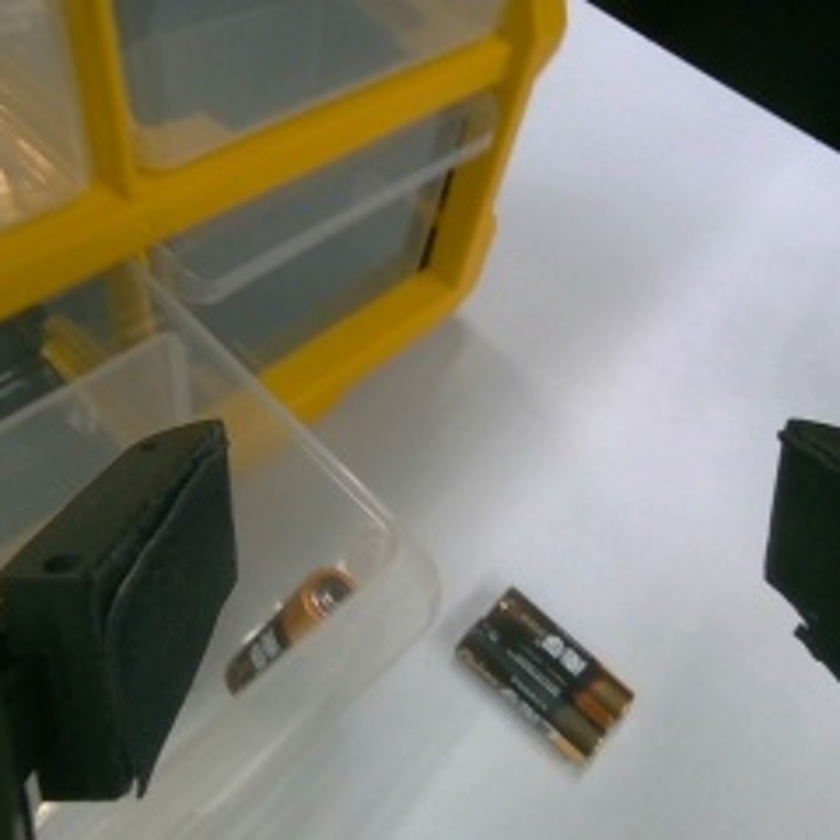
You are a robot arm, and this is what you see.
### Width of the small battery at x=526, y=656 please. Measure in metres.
0.028 metres

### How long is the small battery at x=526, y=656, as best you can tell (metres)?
0.048 metres

